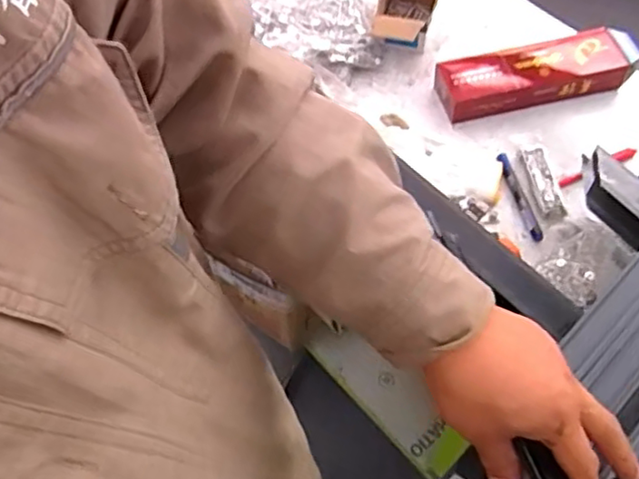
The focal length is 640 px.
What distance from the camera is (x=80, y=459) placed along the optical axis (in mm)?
251

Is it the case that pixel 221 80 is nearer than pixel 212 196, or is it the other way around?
pixel 221 80

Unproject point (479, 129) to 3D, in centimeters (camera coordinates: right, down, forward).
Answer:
(24.2, -16.6, 95.5)

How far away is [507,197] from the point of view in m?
0.880

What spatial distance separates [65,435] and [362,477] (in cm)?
127.1

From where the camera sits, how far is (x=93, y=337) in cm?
25.2

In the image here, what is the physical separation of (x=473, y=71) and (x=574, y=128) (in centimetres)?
17.9

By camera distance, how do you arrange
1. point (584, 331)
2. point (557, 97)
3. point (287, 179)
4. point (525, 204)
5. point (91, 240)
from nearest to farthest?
point (91, 240) < point (287, 179) < point (584, 331) < point (525, 204) < point (557, 97)

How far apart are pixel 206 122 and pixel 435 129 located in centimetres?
68.9

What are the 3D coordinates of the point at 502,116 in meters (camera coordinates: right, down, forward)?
(0.280, -0.189, 0.968)

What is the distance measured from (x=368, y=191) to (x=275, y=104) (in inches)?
2.75

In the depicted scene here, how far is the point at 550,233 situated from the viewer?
84.0 cm

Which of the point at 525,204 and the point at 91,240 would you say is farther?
the point at 525,204

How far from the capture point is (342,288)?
0.369 metres

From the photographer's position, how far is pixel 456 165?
91.4 centimetres

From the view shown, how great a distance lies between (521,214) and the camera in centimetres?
86.4

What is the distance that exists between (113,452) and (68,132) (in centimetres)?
12.7

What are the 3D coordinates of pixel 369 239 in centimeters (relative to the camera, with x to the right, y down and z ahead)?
(2.8, 0.0, 35.7)

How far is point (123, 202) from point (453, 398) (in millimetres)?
229

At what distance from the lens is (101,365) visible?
0.253 m

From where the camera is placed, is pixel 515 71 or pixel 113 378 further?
pixel 515 71

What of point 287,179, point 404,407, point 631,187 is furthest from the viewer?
point 404,407

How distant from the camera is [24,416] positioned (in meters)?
0.226
